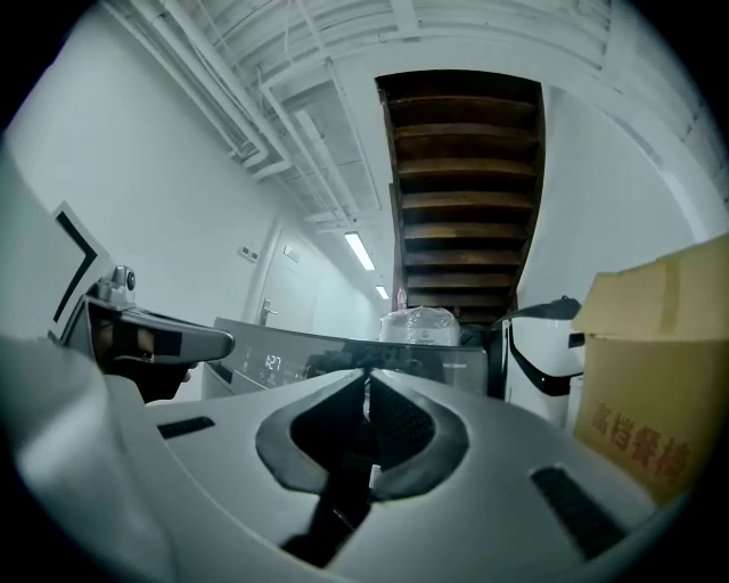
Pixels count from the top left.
1. Point (x=330, y=329) is it farther from camera than the display at (x=275, y=363)?
yep
2. Tell me the distance from the viewpoint to point (x=371, y=265). I need it in m. Number only.
3.17
3. i need the depth for point (x=392, y=169)
I need it in m. Number only.
1.17
4. Find the distance between point (x=281, y=191) and the camera. I need it in m. Number only.
1.77
5. Order point (x=440, y=377) and point (x=306, y=148) by distance to the camera: which is closest?
point (x=440, y=377)
6. Please tell me the depth of point (x=297, y=304) as seen from the camera. I need it in m. Number only.
2.14
